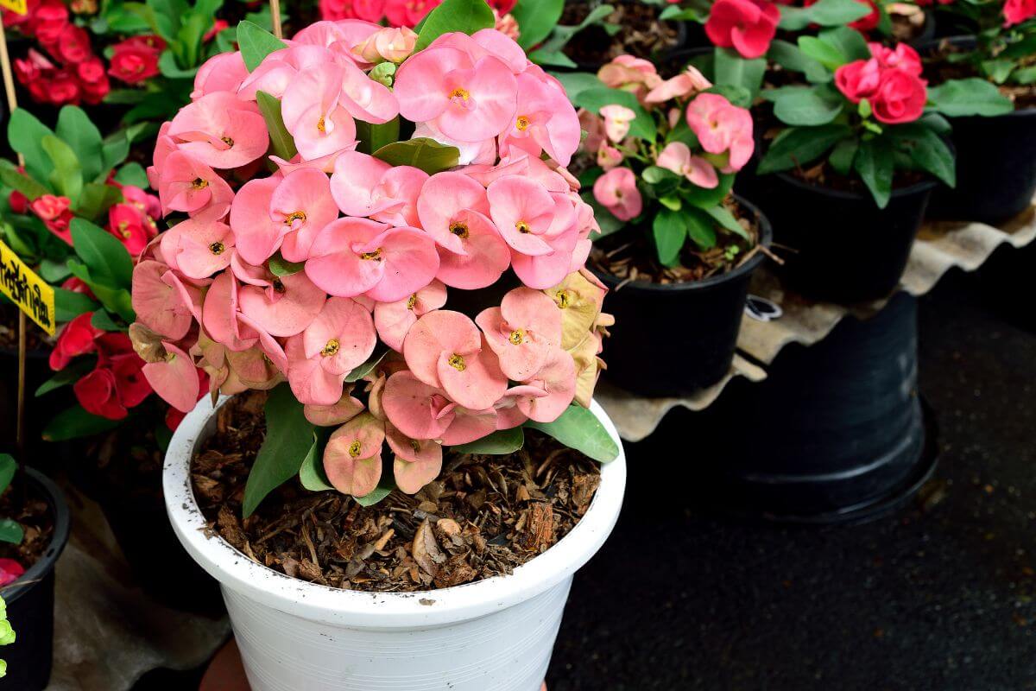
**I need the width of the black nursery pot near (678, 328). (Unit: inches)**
My estimate is 5.5 inches.

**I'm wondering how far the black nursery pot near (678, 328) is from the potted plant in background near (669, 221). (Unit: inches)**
They're about 2.8 inches apart.

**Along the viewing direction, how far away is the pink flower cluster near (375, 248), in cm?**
The camera is 71.3 centimetres from the pink flower cluster near (375, 248).

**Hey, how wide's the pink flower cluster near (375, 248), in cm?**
My estimate is 20.6 centimetres.

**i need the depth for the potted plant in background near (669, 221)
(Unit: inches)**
39.6 inches from the camera.

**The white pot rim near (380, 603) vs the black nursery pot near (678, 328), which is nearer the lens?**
The closer one is the white pot rim.

